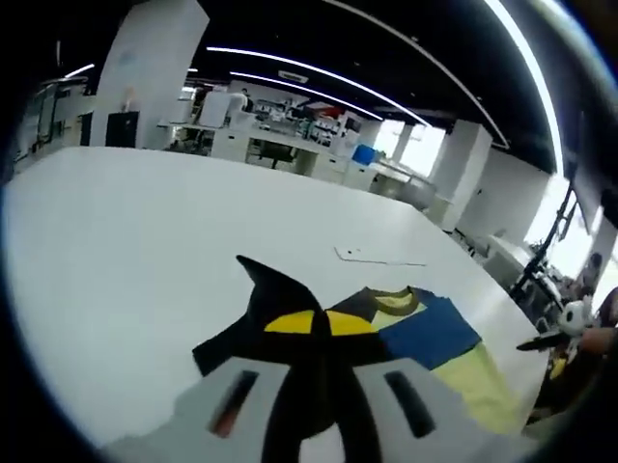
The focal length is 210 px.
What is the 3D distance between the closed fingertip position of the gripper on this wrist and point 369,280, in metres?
0.30

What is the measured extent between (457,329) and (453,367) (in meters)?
0.11

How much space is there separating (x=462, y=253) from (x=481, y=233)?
444.3cm

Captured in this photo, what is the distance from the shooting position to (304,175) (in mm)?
2524

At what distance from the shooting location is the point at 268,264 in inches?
13.62

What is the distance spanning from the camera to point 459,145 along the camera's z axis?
11.094 feet

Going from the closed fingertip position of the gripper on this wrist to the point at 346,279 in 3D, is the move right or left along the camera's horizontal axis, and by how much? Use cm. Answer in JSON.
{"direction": "right", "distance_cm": 5.6}

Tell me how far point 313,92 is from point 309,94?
32.4 centimetres

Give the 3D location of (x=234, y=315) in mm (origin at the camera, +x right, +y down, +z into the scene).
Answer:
(-110, 117, 233)

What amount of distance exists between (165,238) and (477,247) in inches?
141.12

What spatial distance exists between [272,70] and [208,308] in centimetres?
669.6

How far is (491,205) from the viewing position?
11.626ft

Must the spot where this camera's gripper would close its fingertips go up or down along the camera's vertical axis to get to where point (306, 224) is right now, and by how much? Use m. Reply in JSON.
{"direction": "up", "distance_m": 0.057}

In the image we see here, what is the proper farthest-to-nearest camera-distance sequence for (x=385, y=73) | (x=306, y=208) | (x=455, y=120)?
(x=455, y=120) → (x=385, y=73) → (x=306, y=208)

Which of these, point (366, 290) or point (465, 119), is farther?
point (465, 119)

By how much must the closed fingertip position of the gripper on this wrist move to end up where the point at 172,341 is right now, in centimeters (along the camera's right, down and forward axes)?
(-16.5, 8.2, 3.7)

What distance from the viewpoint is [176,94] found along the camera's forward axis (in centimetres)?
165.6

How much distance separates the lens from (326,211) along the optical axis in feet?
2.13

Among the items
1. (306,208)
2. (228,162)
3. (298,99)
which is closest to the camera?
(306,208)

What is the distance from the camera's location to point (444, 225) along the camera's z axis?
3.89 meters

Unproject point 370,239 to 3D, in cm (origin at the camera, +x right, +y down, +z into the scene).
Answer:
(14.8, 3.6, 56.3)

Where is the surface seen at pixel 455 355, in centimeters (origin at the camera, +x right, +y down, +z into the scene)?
(24.1, 22.6, 24.1)

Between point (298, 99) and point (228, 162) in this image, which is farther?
point (298, 99)

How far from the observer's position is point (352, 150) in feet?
7.97

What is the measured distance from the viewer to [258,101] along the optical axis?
539.8cm

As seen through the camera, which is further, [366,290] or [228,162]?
[228,162]

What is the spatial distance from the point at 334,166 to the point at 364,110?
208.32 inches
